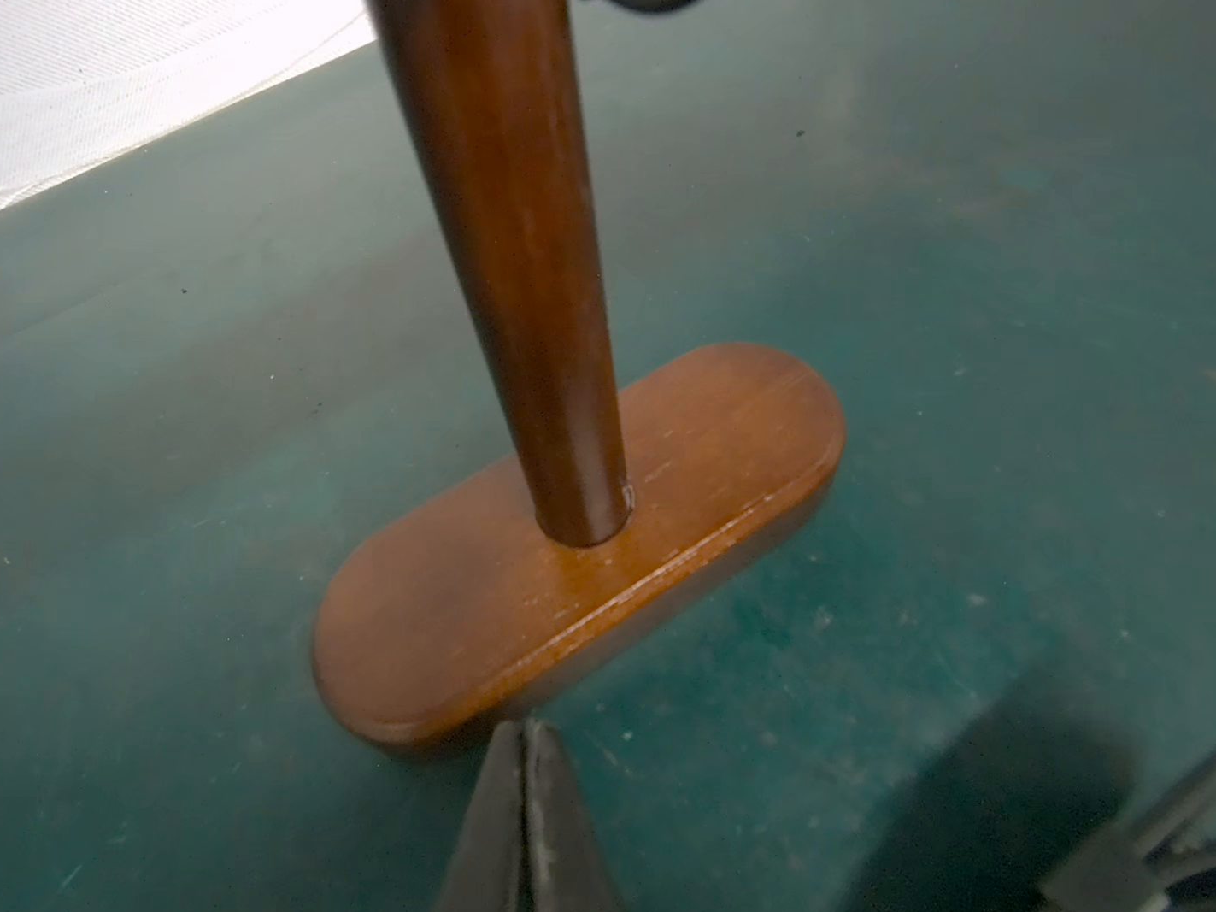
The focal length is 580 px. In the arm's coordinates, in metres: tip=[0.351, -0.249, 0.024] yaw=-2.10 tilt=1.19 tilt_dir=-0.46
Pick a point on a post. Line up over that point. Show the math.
Post: pixel (470, 11)
Where the gripper would land: (541, 781)
Gap right in the image ≈ 0.014 m (measured parallel to the ground, though from here the point appears left of the landing spot)
Gap up in the image ≈ 0.032 m
Image right, in the arm's axes = (cos(yaw), sin(yaw)) = (cos(-2.10), sin(-2.10)) = (-0.505, -0.863)
Image up, in the arm's axes = (-sin(yaw), cos(yaw)) = (0.863, -0.505)
Move = gap right × image right + gap up × image up = 0.014 × (-0.505, -0.863) + 0.032 × (0.863, -0.505) = (0.021, -0.028) m
Goal = tip + move = (0.351, -0.249) + (0.021, -0.028) = (0.372, -0.277) m
Length of the move = √(0.021² + (-0.028)²) = 0.035 m
Lined up to begin with (within 0.02 m)? 0.035 ≥ 0.02, so no
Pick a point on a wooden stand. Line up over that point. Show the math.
Wooden stand: pixel (470, 609)
Where the gripper would land: (541, 781)
Gap right in the image ≈ -0.010 m
Gap up in the image ≈ 0.025 m
Image right, in the arm's axes = (cos(yaw), sin(yaw)) = (cos(-2.10), sin(-2.10)) = (-0.505, -0.863)
Image up, in the arm's axes = (-sin(yaw), cos(yaw)) = (0.863, -0.505)
Move = gap right × image right + gap up × image up = -0.010 × (-0.505, -0.863) + 0.025 × (0.863, -0.505) = (0.027, -0.004) m
Goal = tip + move = (0.351, -0.249) + (0.027, -0.004) = (0.378, -0.253) m
Length of the move = √(0.027² + (-0.004)²) = 0.027 m
Lined up to begin with (within 0.02 m)? 0.027 ≥ 0.02, so no
